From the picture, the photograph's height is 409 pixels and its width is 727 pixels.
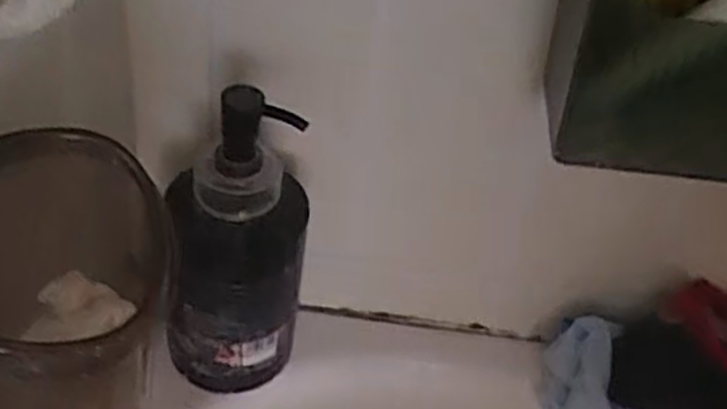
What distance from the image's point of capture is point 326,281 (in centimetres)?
56.4

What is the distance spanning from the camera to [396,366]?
54.5 centimetres

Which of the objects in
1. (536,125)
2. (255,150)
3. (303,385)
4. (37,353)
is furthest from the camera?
(303,385)

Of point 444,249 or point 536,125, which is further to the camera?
point 444,249

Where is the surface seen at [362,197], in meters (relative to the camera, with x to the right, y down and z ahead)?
(0.000, -0.005, 0.521)

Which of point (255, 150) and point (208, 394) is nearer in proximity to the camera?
point (255, 150)

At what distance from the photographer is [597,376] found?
0.504 meters

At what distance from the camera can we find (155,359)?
1.676ft

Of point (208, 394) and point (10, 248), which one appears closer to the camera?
point (10, 248)

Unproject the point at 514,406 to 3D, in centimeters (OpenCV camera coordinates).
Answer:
(9.5, 12.7, 52.9)

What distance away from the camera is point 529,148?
484mm

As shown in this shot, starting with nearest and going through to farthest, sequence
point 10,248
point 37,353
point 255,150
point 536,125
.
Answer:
point 37,353 → point 10,248 → point 255,150 → point 536,125

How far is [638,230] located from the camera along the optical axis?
508mm

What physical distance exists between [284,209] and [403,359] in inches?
6.05

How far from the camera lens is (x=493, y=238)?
528 mm

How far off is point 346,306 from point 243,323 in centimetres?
12.1

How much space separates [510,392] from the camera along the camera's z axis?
532mm

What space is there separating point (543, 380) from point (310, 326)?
155 millimetres

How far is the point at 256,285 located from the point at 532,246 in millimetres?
182

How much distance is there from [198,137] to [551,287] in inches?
9.61

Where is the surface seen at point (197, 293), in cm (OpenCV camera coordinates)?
(-9.0, 4.8, 45.1)

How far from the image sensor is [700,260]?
20.26 inches
